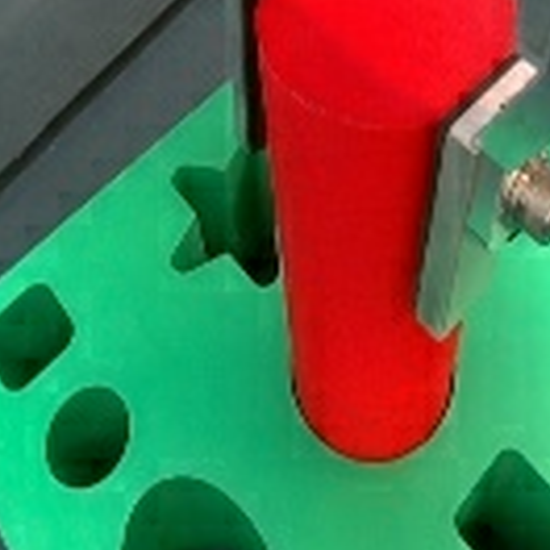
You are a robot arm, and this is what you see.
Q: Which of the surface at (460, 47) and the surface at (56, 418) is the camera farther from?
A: the surface at (56, 418)
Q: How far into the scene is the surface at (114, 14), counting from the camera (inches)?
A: 14.2 inches
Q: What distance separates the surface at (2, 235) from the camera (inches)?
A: 12.5 inches
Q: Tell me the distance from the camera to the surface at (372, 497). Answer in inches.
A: 7.4 inches
